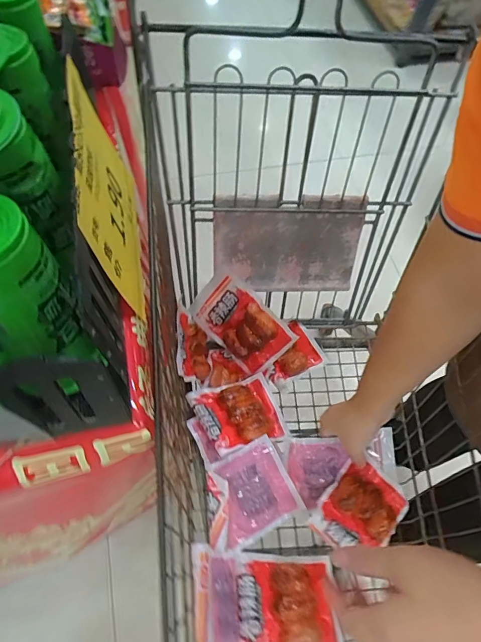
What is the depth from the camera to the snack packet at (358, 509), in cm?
54.7
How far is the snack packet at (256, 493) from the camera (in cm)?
54.9
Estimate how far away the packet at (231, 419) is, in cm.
60.8
